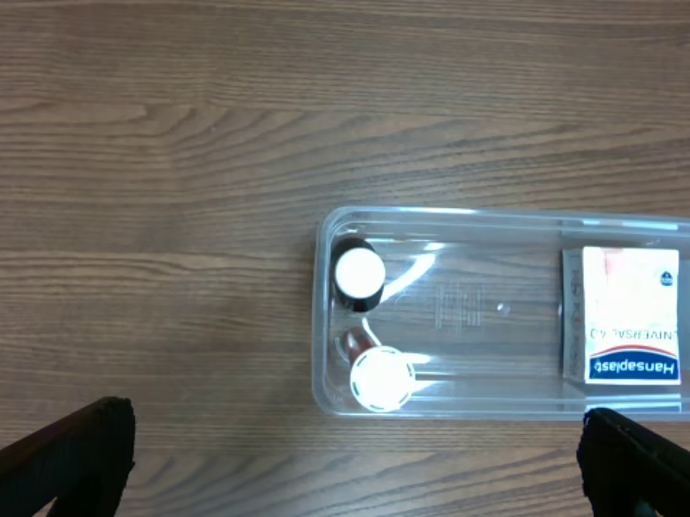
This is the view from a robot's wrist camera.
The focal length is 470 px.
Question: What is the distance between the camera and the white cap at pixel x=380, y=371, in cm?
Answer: approx. 24.2cm

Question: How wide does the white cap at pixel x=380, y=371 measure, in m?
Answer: approx. 0.033m

